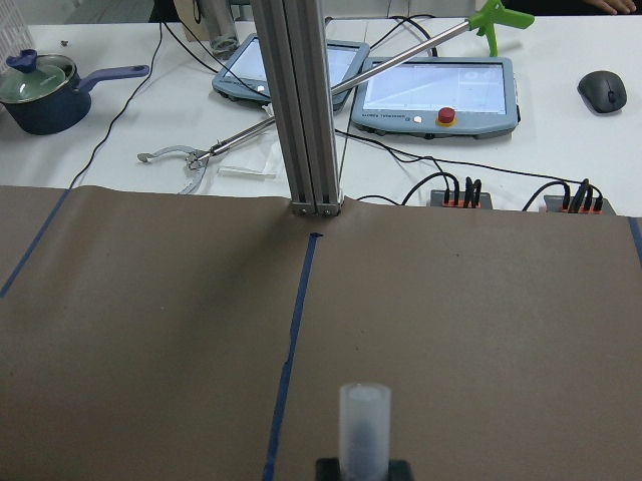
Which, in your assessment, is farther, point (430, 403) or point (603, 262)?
point (603, 262)

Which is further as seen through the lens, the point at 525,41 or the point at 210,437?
the point at 525,41

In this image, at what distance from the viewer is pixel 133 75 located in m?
0.923

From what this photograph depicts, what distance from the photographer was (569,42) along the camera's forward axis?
1002 millimetres

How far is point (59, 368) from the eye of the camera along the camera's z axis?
534 millimetres

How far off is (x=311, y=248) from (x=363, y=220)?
0.264ft

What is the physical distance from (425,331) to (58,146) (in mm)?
838

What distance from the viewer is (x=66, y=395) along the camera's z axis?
51.3 cm

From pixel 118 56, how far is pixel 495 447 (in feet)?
3.829

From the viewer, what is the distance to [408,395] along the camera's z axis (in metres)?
0.479

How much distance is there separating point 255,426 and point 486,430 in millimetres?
229

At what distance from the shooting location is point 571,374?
0.476 m

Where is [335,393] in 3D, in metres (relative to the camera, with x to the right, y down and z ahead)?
(0.014, 0.162, 0.487)

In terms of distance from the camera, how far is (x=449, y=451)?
1.454 ft

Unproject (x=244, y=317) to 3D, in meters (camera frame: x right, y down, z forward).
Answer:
(-0.093, 0.093, 0.553)

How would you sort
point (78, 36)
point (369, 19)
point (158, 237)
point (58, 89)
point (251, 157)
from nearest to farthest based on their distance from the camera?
point (158, 237)
point (251, 157)
point (58, 89)
point (369, 19)
point (78, 36)

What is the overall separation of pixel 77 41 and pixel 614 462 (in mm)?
1406

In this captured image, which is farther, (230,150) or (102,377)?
(230,150)

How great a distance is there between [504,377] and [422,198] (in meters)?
0.355

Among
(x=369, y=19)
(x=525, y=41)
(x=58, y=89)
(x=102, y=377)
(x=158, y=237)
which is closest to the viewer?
(x=102, y=377)

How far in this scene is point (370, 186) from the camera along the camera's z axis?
2.621ft

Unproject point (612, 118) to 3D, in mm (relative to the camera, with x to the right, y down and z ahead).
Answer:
(530, -220, 844)

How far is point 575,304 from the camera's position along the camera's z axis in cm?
52.3
